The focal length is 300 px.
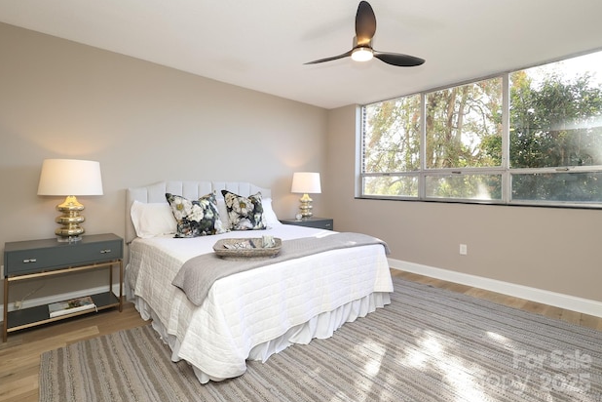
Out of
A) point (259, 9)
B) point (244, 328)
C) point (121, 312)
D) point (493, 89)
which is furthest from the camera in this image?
point (493, 89)

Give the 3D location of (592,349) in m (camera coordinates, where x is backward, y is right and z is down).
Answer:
(-2.16, 2.10, 1.07)

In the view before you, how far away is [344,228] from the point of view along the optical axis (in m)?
4.86

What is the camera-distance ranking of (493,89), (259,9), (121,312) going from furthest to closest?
(493,89) → (121,312) → (259,9)

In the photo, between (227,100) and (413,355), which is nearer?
(413,355)

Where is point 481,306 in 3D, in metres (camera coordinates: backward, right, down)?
(-2.90, 1.75, 1.02)

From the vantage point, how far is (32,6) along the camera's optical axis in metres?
2.25

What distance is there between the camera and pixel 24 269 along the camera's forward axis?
2228 millimetres

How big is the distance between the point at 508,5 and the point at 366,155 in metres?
2.76

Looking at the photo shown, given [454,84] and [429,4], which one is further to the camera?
[454,84]

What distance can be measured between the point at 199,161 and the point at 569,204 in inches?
155

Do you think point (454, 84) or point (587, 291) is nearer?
point (587, 291)

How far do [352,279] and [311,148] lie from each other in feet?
9.21

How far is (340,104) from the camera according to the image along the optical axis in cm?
480

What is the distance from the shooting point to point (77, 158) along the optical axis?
2.84 metres

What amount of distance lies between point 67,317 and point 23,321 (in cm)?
26

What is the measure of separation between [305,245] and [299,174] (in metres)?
2.01

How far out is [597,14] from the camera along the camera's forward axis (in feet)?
7.23

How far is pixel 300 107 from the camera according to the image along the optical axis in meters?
4.68

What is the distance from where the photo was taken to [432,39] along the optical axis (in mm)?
2626

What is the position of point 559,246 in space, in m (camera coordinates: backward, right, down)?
(-2.93, 2.53, 0.44)

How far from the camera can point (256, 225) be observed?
3284 mm

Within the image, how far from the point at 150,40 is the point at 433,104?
335 centimetres
